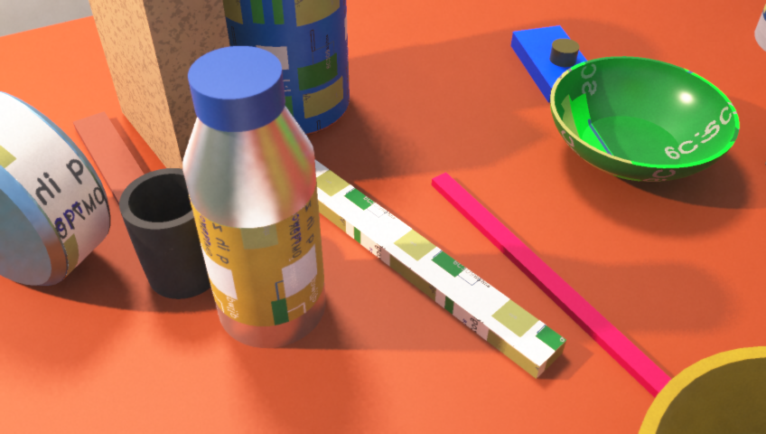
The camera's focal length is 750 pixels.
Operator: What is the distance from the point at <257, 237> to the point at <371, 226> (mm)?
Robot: 92
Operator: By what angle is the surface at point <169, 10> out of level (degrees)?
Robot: 90
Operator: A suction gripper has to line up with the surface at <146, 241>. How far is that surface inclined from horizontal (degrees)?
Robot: 89
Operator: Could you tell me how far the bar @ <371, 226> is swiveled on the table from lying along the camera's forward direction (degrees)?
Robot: 45
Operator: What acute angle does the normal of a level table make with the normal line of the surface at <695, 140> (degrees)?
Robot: 41
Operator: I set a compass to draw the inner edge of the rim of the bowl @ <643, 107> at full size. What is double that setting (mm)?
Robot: 88
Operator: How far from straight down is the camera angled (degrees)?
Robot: 45
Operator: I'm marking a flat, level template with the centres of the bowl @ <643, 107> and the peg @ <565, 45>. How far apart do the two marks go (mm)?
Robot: 77
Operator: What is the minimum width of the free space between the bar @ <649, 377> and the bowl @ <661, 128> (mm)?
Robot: 52
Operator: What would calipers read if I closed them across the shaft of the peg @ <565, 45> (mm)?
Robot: 16
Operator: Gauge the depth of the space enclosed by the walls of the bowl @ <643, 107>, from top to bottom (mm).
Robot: 25
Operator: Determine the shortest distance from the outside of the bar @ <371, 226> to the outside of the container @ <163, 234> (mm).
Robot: 51
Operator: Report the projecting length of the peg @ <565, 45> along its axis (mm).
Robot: 10
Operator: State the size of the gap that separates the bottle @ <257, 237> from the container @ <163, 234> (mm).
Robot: 4
